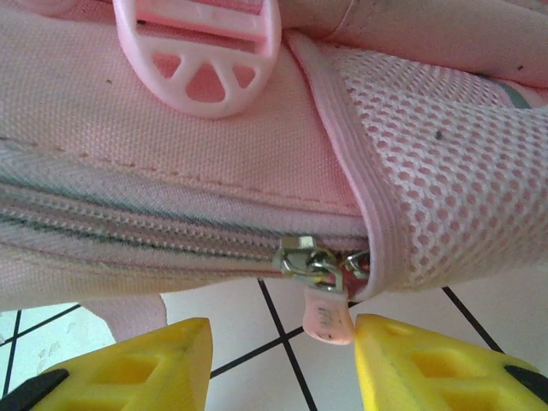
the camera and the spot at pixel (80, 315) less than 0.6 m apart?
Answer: Yes.
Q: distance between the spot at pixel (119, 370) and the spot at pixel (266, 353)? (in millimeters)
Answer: 148 mm.
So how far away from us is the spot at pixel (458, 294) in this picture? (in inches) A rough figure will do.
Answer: 8 in.
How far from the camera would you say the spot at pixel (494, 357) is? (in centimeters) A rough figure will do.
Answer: 7 cm.
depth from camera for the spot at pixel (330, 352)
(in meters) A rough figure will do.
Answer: 0.20 m.
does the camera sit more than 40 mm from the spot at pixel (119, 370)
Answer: Yes.
